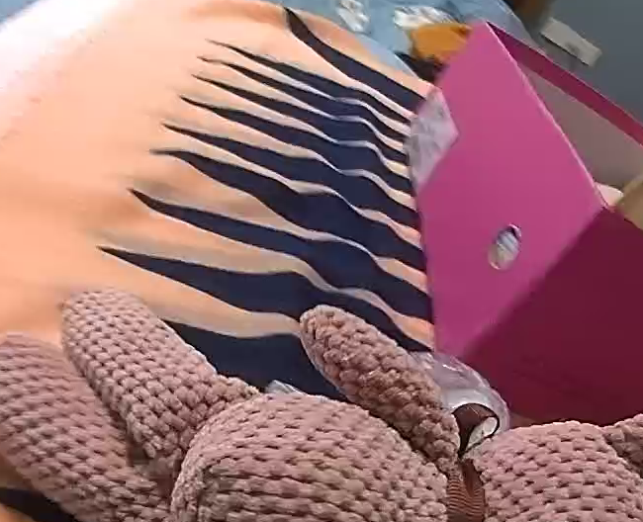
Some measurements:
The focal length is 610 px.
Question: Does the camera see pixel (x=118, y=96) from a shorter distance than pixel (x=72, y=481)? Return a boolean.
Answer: False

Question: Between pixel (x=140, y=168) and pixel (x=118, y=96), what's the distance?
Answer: About 74 millimetres, straight-line.

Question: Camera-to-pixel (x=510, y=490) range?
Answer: Around 123 millimetres.

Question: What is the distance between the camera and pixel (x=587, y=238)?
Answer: The depth is 205 millimetres.

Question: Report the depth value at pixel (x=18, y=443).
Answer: Its depth is about 134 millimetres.

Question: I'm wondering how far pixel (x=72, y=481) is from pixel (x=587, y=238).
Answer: The distance is about 182 millimetres.

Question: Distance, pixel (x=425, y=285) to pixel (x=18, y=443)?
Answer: Looks like 220 millimetres.

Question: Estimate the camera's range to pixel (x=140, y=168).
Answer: Close to 276 millimetres.

